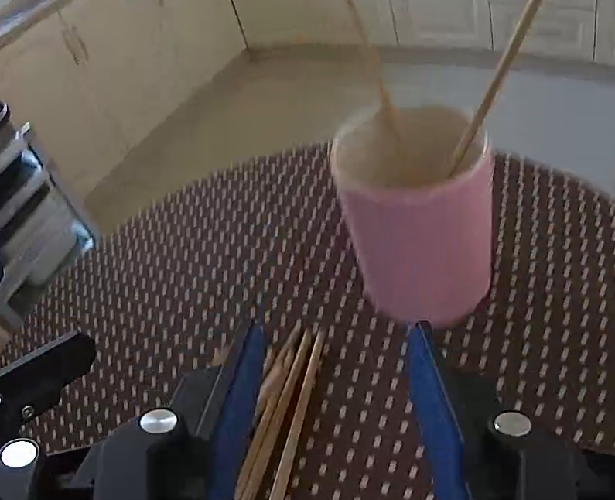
(1) Please estimate how far the point at (321, 351) lies from the point at (319, 380). [inches] Number only.
Solution: 0.7
(2) How far from the camera would you say the pink cup is, in inches? Number only.
Solution: 8.1
(3) What's the camera's distance to the dotted brown table seen at (604, 329), in inches? Number only.
Solution: 9.2
